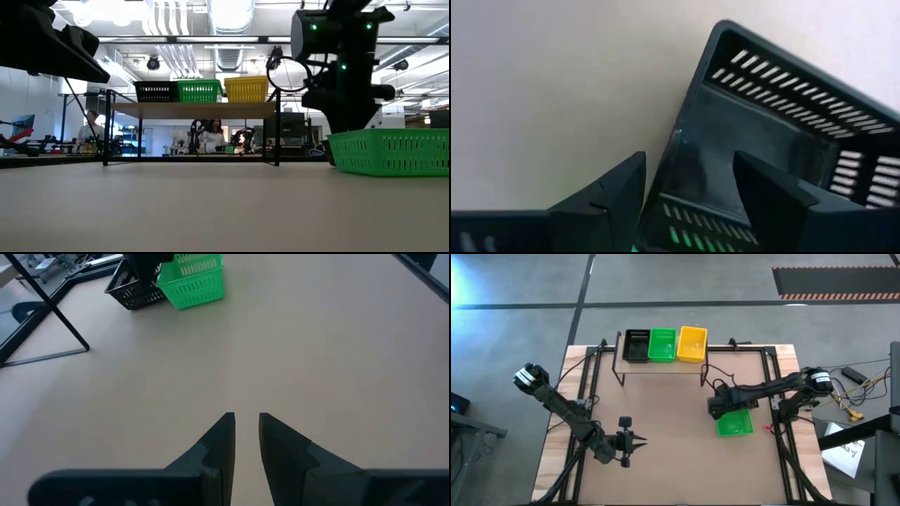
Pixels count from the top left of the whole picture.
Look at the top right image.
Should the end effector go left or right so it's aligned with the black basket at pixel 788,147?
Right, as far as I can tell.
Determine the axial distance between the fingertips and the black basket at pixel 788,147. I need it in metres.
About 0.066 metres, forward only.
